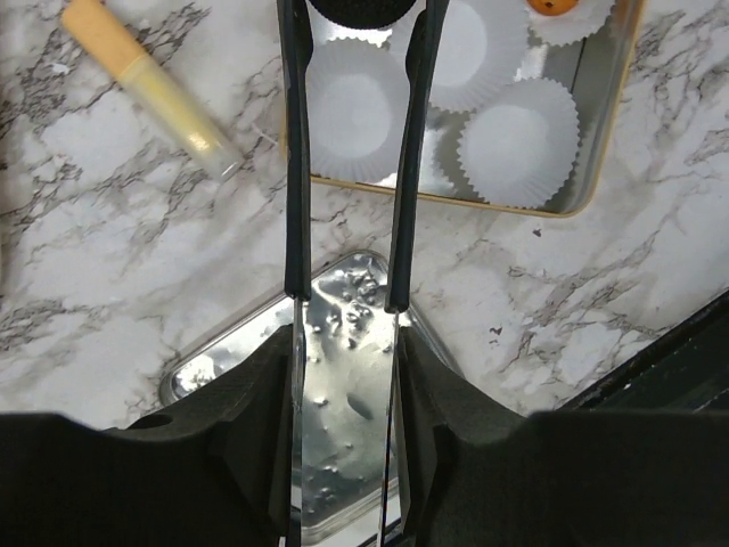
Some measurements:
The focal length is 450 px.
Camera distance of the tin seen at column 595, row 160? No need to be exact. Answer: 0.26 meters
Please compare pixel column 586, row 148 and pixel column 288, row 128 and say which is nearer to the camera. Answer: pixel column 288, row 128
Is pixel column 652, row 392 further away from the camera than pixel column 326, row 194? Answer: yep
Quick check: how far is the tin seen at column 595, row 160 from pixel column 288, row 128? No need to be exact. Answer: 0.21 meters
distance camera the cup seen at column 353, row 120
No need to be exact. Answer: 0.28 meters
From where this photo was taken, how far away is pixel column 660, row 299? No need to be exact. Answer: 0.35 meters
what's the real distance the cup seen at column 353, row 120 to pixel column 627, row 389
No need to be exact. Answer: 0.31 meters
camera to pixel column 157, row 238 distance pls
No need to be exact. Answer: 0.29 meters
